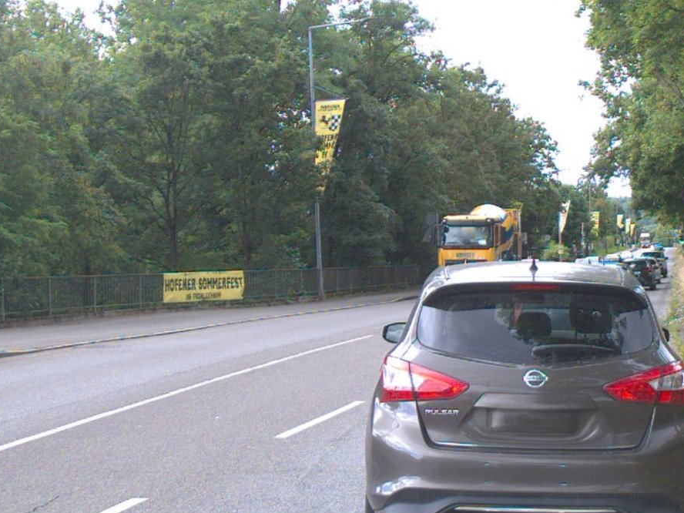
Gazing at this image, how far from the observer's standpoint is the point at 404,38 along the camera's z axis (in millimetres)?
68120

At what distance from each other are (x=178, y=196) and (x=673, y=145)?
1857 centimetres

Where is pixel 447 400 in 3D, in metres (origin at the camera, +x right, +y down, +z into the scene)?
(0.52, 0.68, 6.09)

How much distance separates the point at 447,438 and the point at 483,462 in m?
0.26

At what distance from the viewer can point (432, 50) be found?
68.0m

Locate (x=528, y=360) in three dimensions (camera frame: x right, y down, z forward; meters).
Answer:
(0.91, 0.48, 6.02)

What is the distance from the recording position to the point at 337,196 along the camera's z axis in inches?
2218

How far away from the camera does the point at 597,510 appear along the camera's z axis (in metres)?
5.81

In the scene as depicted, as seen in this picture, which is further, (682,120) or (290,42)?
(290,42)

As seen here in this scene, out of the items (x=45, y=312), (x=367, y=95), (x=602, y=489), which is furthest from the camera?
(x=367, y=95)

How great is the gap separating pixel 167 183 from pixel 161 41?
8.38m

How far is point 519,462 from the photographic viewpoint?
5.80m

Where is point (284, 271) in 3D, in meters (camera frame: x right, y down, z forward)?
(-2.07, 0.52, 45.74)

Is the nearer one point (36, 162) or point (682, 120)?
point (36, 162)

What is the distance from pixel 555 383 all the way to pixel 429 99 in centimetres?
6290

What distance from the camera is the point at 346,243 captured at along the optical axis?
54.3 meters

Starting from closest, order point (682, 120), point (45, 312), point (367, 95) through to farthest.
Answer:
point (45, 312) < point (682, 120) < point (367, 95)

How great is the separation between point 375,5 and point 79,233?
3026 centimetres

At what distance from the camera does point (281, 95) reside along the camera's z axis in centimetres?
4568

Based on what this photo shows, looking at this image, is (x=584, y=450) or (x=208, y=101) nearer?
(x=584, y=450)

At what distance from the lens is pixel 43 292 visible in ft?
112

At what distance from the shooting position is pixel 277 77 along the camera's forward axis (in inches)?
1779

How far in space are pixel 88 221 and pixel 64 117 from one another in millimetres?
3261
